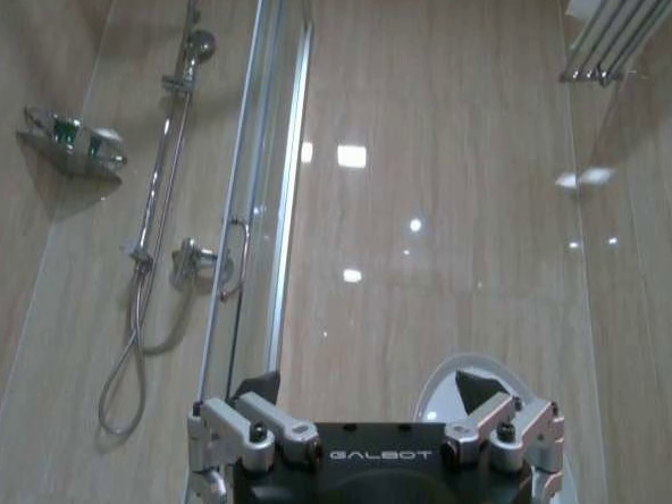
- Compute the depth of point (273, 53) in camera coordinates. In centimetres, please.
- That's 106.8 cm.
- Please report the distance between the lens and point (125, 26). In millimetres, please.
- The depth is 1571 mm.
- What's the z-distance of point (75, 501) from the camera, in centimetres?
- Around 112.3 cm.
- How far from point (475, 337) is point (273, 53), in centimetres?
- 94.3 cm
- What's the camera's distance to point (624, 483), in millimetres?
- That's 1044 mm.
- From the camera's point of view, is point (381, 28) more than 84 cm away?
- Yes
